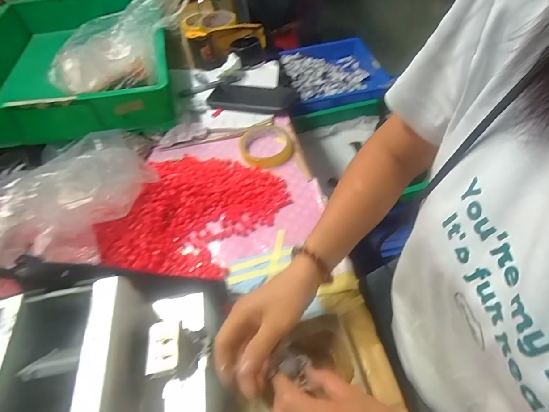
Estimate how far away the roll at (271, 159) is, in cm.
56.8
